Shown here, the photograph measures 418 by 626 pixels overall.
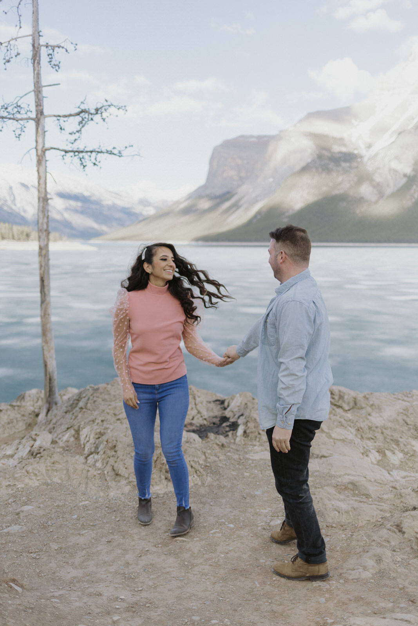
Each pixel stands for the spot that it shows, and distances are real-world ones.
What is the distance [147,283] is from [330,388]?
145 inches

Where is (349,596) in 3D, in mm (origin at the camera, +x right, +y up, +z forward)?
(731, -1481, 2531)

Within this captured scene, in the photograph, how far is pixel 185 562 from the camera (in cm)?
305

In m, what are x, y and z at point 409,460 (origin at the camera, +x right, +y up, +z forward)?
(1.98, -1.46, 4.80)

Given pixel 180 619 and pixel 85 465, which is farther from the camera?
pixel 85 465

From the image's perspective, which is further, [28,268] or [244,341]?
[28,268]

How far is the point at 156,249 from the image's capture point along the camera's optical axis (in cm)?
321

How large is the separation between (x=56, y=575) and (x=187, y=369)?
35.3ft

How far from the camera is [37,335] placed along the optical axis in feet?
58.4

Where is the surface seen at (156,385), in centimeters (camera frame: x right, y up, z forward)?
(-34, -48, 319)

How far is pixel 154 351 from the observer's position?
3.17 meters

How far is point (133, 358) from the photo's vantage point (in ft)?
10.6

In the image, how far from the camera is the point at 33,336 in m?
17.7

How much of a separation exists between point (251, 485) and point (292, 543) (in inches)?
39.4

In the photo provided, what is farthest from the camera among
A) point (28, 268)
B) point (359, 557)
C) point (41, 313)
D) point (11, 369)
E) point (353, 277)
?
point (28, 268)

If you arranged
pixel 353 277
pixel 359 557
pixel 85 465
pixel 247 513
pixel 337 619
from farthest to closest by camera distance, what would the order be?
pixel 353 277 > pixel 85 465 > pixel 247 513 > pixel 359 557 > pixel 337 619

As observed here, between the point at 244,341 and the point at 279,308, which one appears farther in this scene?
the point at 244,341

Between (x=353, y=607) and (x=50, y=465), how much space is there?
10.1 ft

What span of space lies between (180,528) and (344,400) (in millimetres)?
3197

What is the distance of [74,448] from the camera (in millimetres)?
4973

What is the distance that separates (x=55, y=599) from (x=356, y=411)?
4.07 meters

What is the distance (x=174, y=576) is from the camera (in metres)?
2.91

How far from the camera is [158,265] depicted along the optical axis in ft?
10.4
